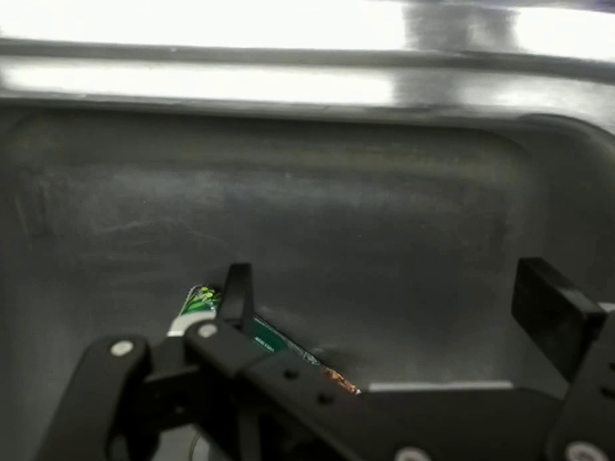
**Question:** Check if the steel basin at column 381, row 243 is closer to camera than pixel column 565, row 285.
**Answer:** no

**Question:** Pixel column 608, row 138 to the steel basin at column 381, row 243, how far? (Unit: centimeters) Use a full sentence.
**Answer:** The actual distance between pixel column 608, row 138 and the steel basin at column 381, row 243 is close to 15.9 cm.

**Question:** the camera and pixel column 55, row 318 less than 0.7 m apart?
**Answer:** yes

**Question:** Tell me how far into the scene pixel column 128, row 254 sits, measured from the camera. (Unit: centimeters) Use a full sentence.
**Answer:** Along the camera's viewing axis, pixel column 128, row 254 is 34.4 cm out.

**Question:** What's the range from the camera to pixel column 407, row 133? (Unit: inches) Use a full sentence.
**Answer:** Pixel column 407, row 133 lies at roughly 11.7 in from the camera.

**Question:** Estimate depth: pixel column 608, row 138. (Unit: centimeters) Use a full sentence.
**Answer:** The depth of pixel column 608, row 138 is 18.3 cm.

